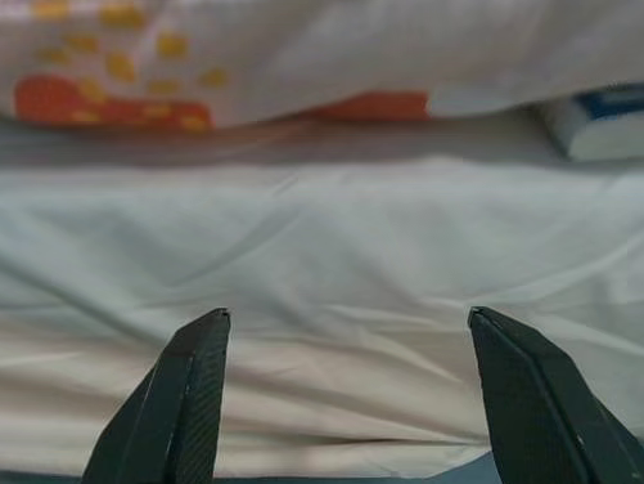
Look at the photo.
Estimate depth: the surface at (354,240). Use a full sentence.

The surface at (354,240) sits 190 millimetres from the camera.

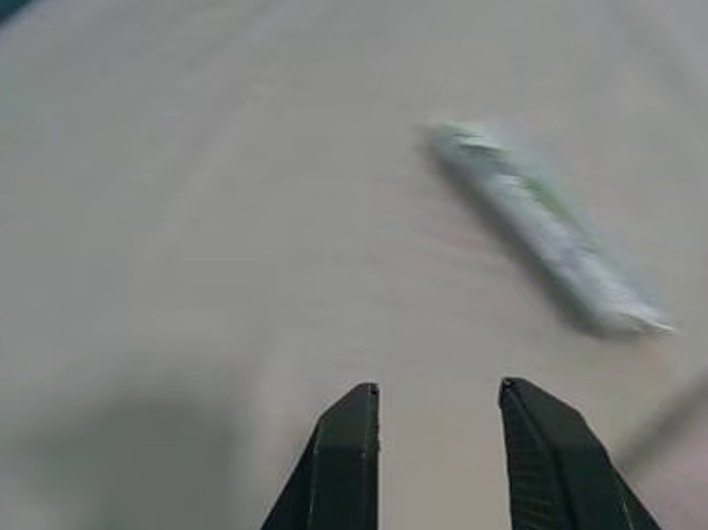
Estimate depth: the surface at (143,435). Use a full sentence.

The surface at (143,435) sits 259 millimetres from the camera.

